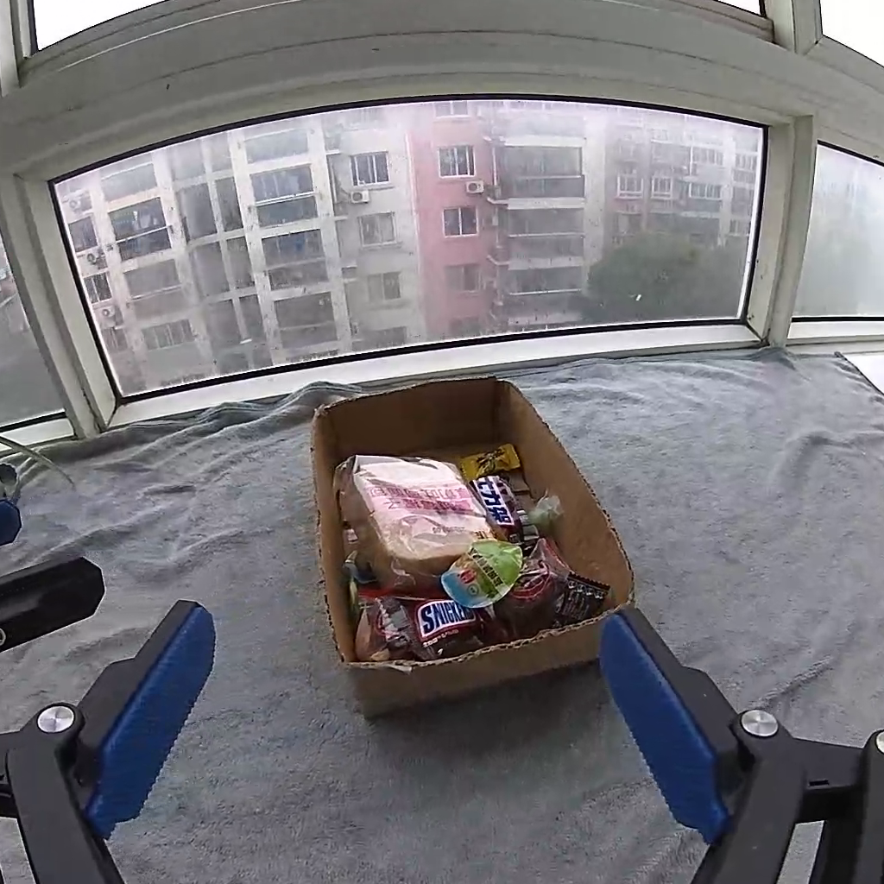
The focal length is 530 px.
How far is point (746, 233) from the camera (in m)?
0.534
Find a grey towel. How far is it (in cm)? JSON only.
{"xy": [831, 568], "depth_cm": 30.8}
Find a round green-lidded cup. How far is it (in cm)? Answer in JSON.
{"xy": [482, 572], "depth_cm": 29.5}
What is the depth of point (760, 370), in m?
0.543
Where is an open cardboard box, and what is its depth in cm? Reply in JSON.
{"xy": [581, 482], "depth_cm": 33.3}
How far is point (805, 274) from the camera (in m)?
0.570
